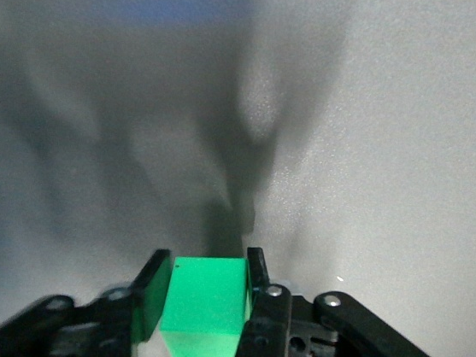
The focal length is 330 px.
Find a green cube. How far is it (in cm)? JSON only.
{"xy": [204, 309], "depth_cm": 12.7}
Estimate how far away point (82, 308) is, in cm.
11.5
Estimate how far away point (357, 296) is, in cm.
19.7
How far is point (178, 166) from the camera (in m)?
0.149
